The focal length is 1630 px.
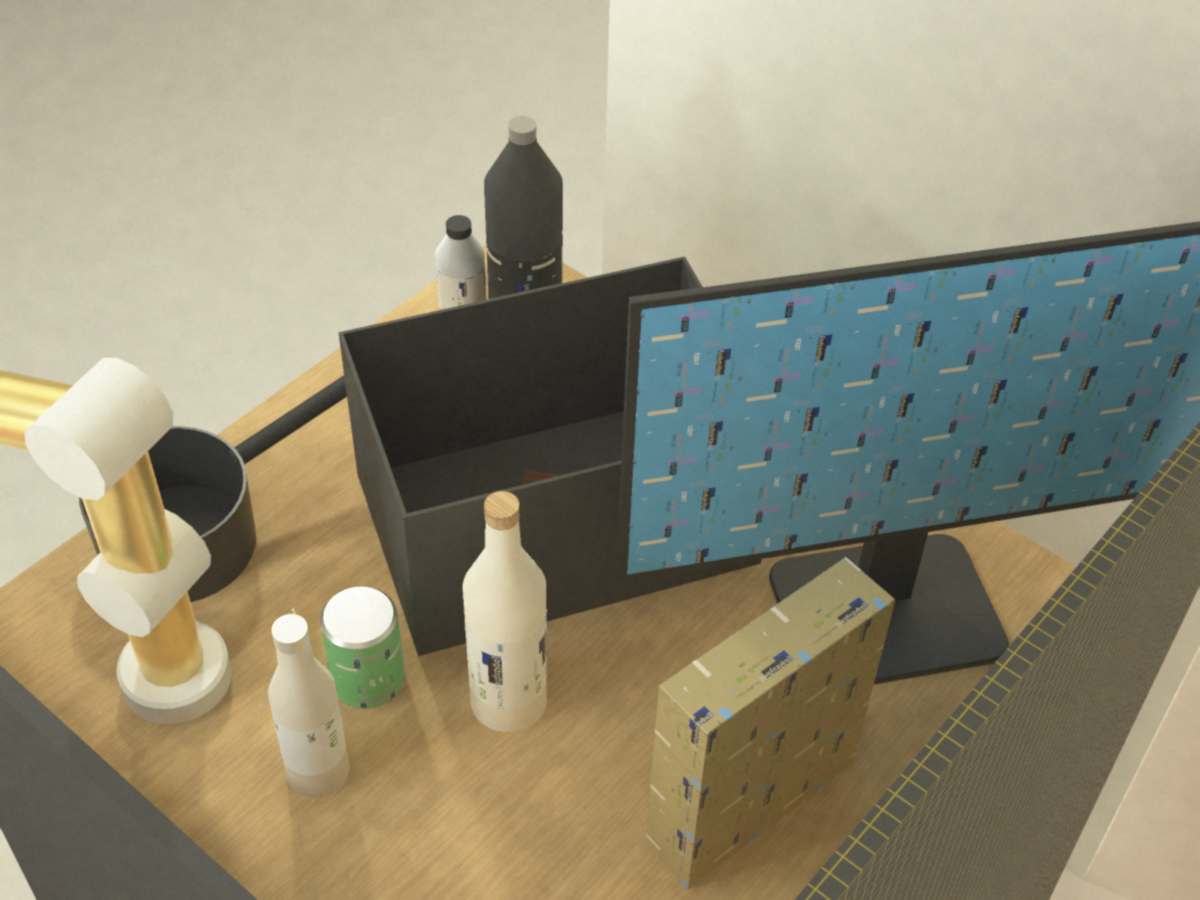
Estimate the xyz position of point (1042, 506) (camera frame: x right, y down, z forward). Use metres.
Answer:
(0.441, 0.056, 1.628)

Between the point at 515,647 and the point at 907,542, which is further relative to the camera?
the point at 907,542

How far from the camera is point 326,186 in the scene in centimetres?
352.0

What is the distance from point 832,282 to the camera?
1.332m

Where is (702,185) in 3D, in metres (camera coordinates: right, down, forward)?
(0.134, -0.346, 2.141)

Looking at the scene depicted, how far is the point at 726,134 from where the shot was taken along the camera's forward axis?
2.056 metres

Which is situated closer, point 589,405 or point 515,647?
point 515,647

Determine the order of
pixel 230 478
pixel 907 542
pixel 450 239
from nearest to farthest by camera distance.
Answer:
pixel 907 542
pixel 230 478
pixel 450 239

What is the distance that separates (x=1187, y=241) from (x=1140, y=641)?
37.9cm

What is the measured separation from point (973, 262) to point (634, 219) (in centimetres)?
97.5

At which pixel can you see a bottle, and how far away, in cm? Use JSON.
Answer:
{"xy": [505, 624], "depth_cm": 147.6}

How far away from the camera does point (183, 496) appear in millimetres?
1797

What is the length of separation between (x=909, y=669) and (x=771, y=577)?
176 millimetres

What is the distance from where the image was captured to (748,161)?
205.7cm

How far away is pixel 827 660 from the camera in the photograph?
1.378 m

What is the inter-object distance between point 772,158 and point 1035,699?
3.263 ft

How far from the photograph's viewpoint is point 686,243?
2.230 metres

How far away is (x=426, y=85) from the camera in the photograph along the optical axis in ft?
12.385
